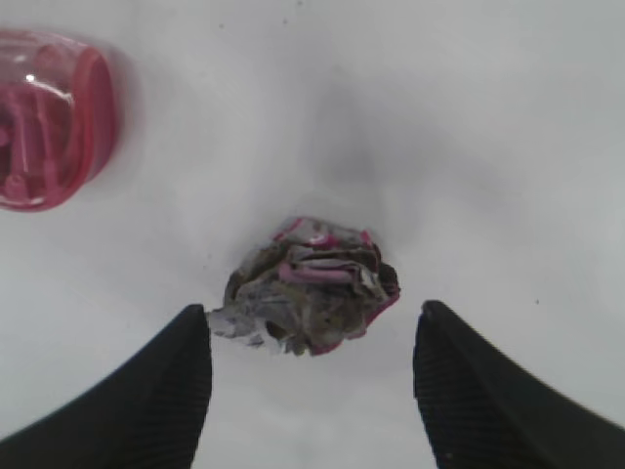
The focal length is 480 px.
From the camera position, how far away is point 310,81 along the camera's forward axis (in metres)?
0.122

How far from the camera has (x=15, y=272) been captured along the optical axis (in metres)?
0.143

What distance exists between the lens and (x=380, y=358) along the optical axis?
158mm

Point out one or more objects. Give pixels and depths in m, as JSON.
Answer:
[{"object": "pink sharpener", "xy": [50, 118], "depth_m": 0.107}, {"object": "paper wad", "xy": [306, 284], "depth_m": 0.123}]

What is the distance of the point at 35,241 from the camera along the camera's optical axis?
0.139 metres

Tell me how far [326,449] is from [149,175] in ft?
0.379

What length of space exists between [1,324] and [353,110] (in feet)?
0.413

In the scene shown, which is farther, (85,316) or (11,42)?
(85,316)

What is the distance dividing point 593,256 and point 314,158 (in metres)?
0.088

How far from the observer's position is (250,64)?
0.396 ft

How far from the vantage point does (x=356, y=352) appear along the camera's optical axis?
157mm

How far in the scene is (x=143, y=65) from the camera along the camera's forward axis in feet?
0.395

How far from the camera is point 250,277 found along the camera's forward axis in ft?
0.442

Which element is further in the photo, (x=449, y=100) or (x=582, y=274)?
(x=582, y=274)

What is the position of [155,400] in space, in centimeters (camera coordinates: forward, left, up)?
(8.1, 2.7, -3.1)

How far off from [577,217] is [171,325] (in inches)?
4.49

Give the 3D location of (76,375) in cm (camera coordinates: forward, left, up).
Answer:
(15.8, 7.8, -5.2)

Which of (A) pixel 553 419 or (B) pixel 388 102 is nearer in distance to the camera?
(A) pixel 553 419
